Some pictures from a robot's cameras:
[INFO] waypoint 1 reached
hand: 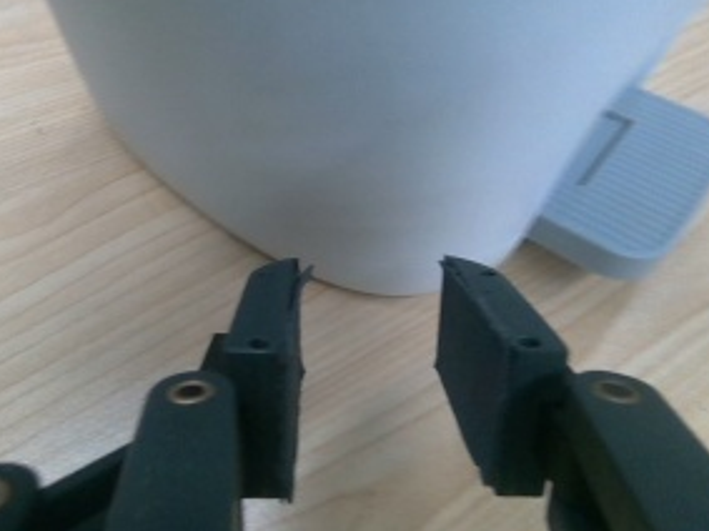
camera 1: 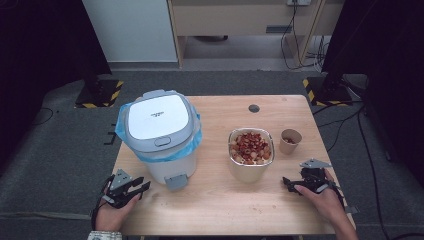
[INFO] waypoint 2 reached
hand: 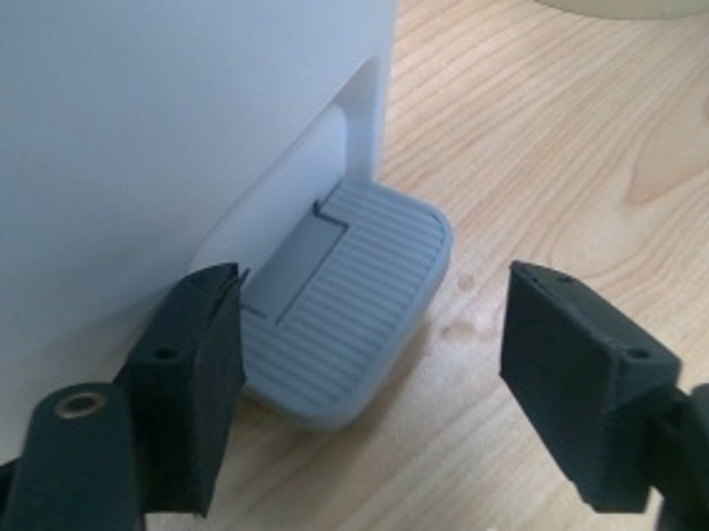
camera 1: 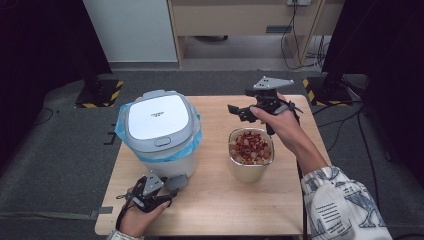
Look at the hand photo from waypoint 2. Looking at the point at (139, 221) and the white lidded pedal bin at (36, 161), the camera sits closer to the white lidded pedal bin at (36, 161).
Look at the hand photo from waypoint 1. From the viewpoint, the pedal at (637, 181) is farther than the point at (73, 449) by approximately 1 in.
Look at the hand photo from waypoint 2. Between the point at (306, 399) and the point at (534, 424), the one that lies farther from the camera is the point at (306, 399).
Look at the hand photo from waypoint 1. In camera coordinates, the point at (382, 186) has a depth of 5 in.
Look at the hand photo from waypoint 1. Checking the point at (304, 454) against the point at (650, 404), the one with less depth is the point at (650, 404).
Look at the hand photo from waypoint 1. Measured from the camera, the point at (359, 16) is 4 in away.
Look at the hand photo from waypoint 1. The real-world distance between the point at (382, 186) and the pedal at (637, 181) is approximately 3 in.
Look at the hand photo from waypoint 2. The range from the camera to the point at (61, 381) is 3 in.
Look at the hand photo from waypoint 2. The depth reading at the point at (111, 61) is 3 in.
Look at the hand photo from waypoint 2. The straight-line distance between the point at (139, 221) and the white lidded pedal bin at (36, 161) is 1 in.
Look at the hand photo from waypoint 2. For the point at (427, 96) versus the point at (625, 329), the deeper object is the point at (427, 96).
